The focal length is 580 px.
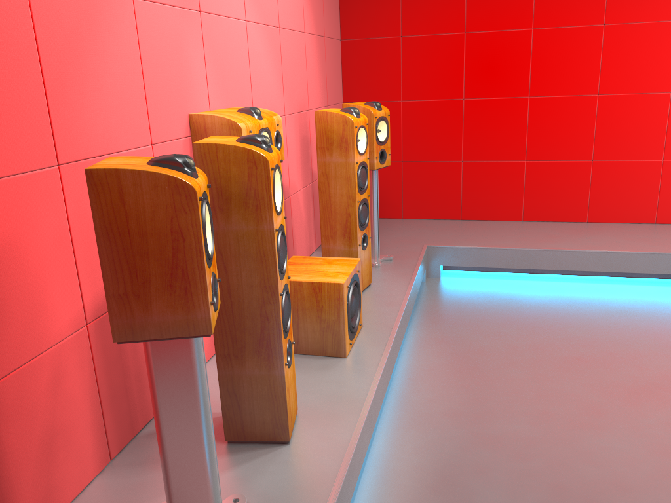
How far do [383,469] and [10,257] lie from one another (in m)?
1.51

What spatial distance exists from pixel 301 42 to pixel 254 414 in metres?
2.63

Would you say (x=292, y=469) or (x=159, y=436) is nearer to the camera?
(x=159, y=436)

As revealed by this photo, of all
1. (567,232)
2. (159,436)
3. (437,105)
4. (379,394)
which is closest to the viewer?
(159,436)

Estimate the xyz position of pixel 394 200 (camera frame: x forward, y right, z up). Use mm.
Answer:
(5045, 509, 447)

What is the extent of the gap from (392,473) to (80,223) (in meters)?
1.44

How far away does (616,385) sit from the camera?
277 cm

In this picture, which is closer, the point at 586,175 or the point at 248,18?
the point at 248,18

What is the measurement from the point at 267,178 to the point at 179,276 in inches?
20.9

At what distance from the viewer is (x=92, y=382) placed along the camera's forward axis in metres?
1.85

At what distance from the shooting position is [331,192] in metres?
3.23

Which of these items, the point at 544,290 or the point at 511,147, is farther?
the point at 511,147

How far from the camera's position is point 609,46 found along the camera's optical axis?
4.31 metres

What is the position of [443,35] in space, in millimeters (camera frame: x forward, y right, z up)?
(4564, 852, 1701)

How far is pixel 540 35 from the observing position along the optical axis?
4.40 metres

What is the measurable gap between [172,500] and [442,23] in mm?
4061

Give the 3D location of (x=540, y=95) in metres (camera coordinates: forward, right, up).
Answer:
(4.52, 1.59, 1.21)

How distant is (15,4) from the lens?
1.50 m

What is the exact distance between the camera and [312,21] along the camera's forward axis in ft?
13.1

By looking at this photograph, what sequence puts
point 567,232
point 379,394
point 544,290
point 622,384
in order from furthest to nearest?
point 567,232 > point 544,290 > point 622,384 > point 379,394

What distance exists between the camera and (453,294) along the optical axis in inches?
157

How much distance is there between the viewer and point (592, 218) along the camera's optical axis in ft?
15.4

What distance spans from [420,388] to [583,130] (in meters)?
2.78
